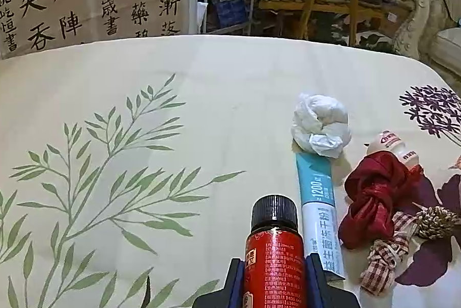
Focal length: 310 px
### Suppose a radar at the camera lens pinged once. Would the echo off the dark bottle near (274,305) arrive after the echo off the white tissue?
no

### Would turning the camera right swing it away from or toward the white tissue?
toward

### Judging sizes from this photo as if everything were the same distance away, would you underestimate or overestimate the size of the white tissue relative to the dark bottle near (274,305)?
underestimate

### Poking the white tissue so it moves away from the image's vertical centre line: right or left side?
left

